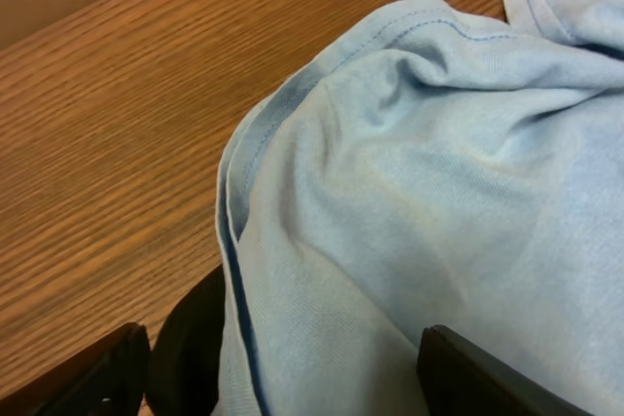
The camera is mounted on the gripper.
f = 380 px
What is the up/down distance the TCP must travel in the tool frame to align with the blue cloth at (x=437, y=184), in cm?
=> In the wrist camera image, the vertical offset of the blue cloth at (x=437, y=184) from the gripper's pointing line is 2.6 cm up.
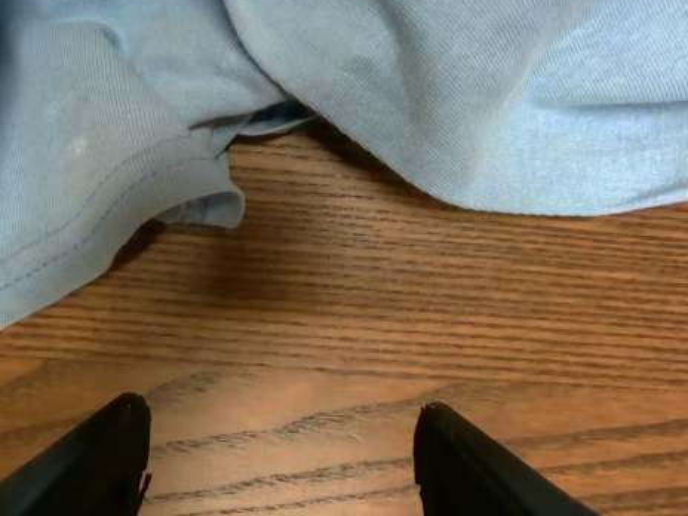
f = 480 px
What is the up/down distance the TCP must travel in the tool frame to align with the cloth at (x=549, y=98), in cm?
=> In the wrist camera image, the vertical offset of the cloth at (x=549, y=98) from the gripper's pointing line is 5.2 cm up.
